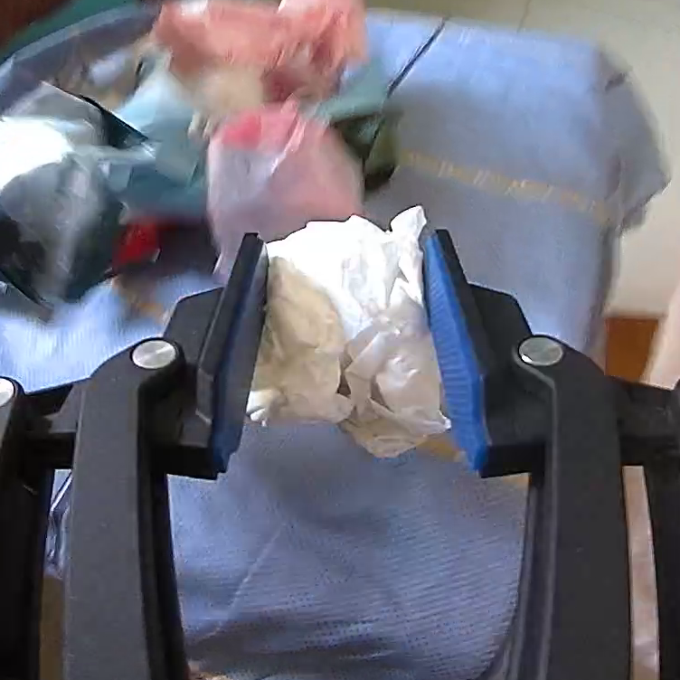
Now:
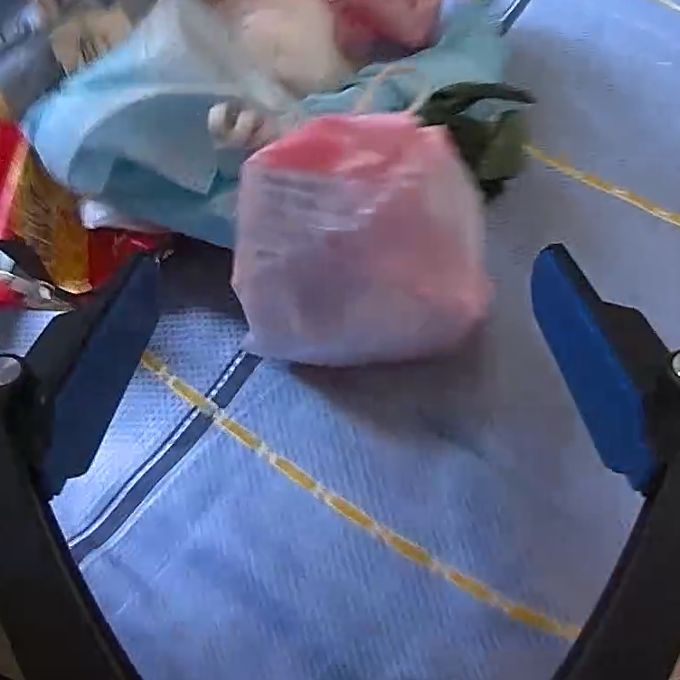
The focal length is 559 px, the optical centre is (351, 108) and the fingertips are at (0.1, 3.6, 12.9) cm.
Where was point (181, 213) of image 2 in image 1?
[174, 198]
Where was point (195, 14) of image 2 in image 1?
[173, 81]
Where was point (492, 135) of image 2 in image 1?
[373, 138]
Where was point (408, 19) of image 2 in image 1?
[317, 81]
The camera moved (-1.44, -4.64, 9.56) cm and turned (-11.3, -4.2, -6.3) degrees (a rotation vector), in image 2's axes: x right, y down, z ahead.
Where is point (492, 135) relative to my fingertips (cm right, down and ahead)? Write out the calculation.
In image 1: (373, 138)
Lens distortion: small
With the camera's turn undone = (373, 138) rotated by (11.3, 4.2, 6.3) degrees = (417, 32)
Shift in y = 32 - 135 = -103 px
Pixels from centre = 32 - 108 = -76 px
Depth = (focal length · move down - pixels from centre · move ahead) / shift = (559 · (-4.64) - (-76) · 9.56) / (-103) = (-2593.76 - (-726.56)) / (-103) = -1867.2 / (-103) = 18.1 cm
Right of the camera = (x - centre x) · depth / focal length = (492 - 351) · 18.1 / 559 = 4.6 cm
Down from the camera = (y - centre y) · depth / focal length = (135 - 108) · 18.1 / 559 = 0.9 cm
From the fingertips = (right, down, depth) - fingertips = (4.6, 0.9, 18.1) - (0.1, 3.6, 12.9) = (4.5, -2.7, 5.2) cm
Between the fingers? no
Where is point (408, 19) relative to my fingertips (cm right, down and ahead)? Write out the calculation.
In image 1: (317, 81)
Lens distortion: small
With the camera's turn undone = (317, 81) rotated by (11.3, 4.2, 6.3) degrees = (367, -33)
Shift in y = -33 - 19 = -52 px
Pixels from centre = -33 - 108 = -141 px
Depth = (focal length · move down - pixels from centre · move ahead) / shift = (559 · (-4.64) - (-141) · 9.56) / (-52) = (-2593.76 - (-1347.96)) / (-52) = -1245.8 / (-52) = 24.0 cm
Right of the camera = (x - centre x) · depth / focal length = (408 - 351) · 24.0 / 559 = 2.4 cm
Down from the camera = (y - centre y) · depth / focal length = (19 - 108) · 24.0 / 559 = -3.8 cm
From the fingertips = (right, down, depth) - fingertips = (2.4, -3.8, 24.0) - (0.1, 3.6, 12.9) = (2.3, -7.4, 11.1) cm
Between the fingers? no
